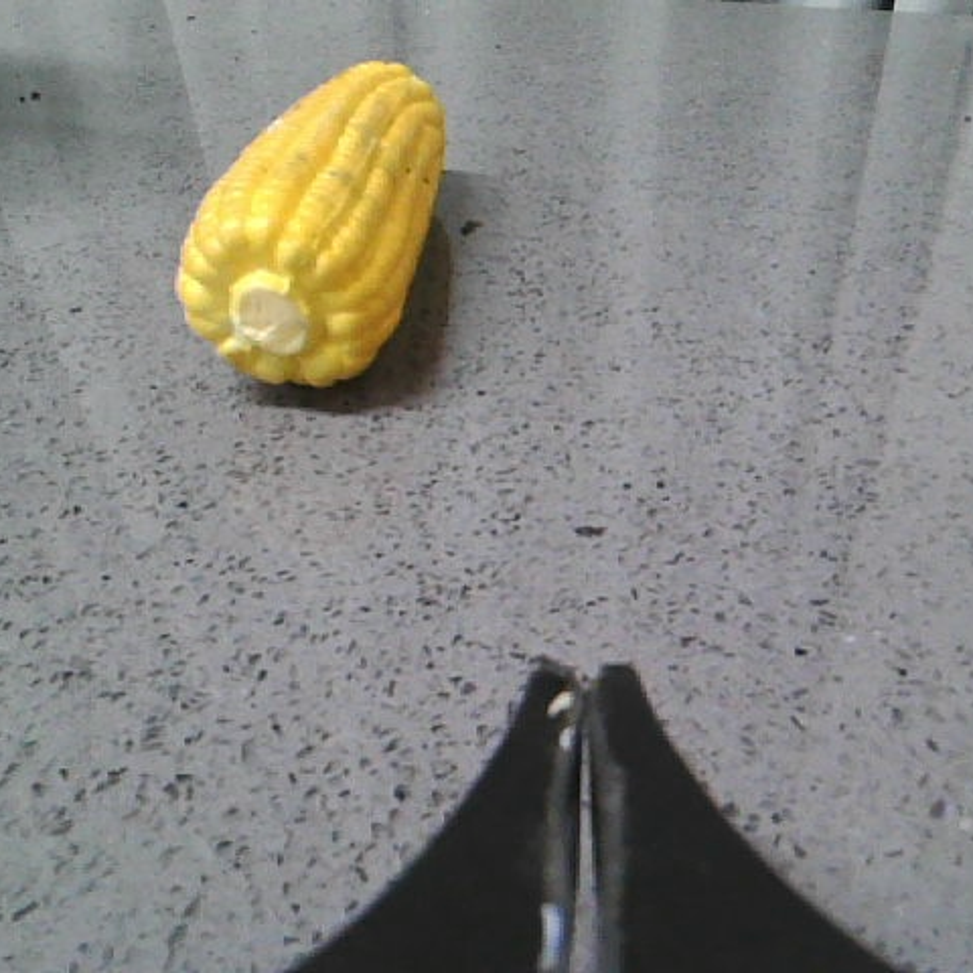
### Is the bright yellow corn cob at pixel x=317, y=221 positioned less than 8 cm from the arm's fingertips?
no

